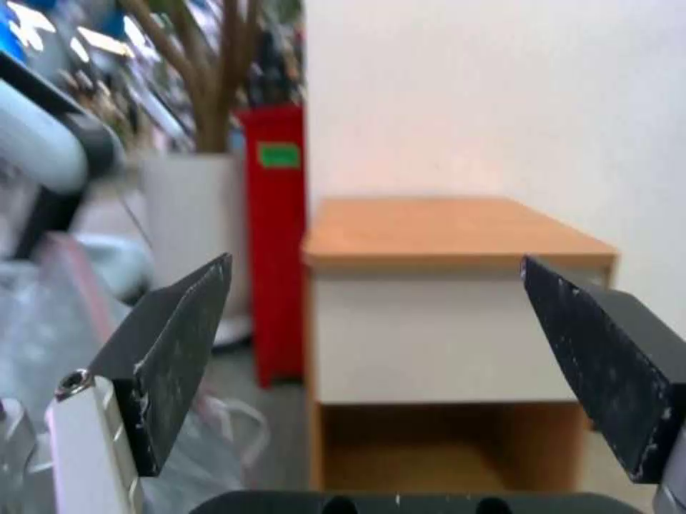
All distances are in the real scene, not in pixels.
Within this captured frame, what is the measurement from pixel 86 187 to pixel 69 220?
131mm

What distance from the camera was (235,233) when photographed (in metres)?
1.086

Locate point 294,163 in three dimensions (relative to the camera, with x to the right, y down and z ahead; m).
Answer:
(-0.126, -0.181, 0.897)

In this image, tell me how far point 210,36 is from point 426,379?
1081 millimetres

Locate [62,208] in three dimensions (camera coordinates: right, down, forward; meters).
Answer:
(-0.921, -0.121, 1.135)

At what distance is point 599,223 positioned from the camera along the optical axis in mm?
773

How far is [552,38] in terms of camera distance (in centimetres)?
68.7

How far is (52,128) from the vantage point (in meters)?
1.013

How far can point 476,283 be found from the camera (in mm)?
438

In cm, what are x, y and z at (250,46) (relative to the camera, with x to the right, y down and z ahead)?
(-27.9, -47.8, 104.9)

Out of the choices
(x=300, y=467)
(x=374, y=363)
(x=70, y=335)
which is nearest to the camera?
(x=374, y=363)

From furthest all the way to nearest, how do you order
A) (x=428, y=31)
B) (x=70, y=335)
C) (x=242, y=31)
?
1. (x=242, y=31)
2. (x=428, y=31)
3. (x=70, y=335)

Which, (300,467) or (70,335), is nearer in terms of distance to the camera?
(70,335)

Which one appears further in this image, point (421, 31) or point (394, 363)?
point (421, 31)

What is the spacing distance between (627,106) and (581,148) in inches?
4.11

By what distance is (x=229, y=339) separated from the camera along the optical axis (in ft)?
3.935

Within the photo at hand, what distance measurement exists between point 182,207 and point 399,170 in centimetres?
66.2

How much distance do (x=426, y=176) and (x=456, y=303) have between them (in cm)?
35.5

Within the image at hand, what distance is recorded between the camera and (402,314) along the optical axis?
45.3 centimetres

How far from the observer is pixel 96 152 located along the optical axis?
112.6cm

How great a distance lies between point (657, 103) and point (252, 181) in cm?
91.2

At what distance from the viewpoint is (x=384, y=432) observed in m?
0.768
